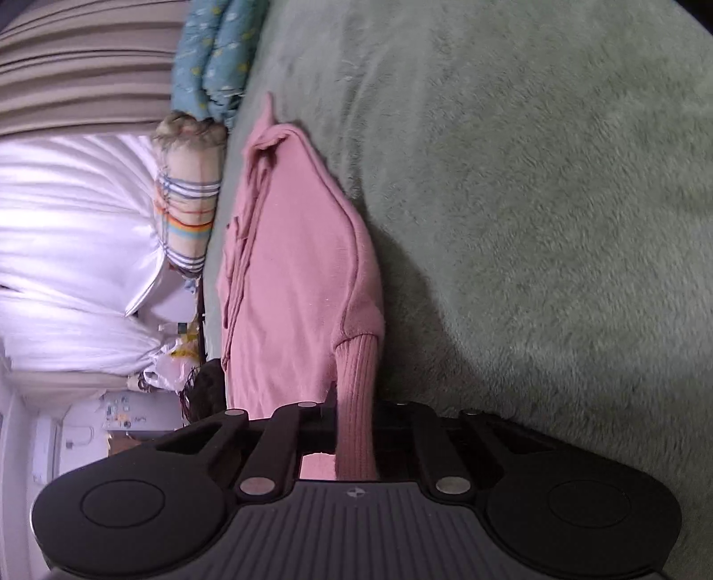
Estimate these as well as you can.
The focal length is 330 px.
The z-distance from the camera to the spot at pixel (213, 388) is 69 cm.
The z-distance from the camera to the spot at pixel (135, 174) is 137 cm.
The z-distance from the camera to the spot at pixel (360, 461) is 9 cm.
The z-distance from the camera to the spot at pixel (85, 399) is 239 cm.
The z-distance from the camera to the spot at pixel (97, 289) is 183 cm.
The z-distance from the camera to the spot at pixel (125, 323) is 206 cm.
